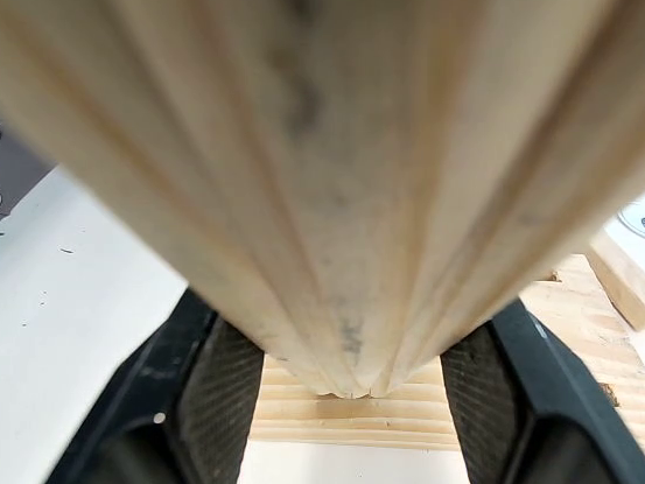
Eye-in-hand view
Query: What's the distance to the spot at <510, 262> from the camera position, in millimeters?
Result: 54 mm.
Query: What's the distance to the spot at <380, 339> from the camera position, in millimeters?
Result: 67 mm.
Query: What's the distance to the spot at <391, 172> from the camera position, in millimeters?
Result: 44 mm.
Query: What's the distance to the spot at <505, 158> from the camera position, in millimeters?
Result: 42 mm.
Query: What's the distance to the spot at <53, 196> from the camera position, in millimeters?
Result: 307 mm.
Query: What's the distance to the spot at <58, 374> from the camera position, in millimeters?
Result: 209 mm.
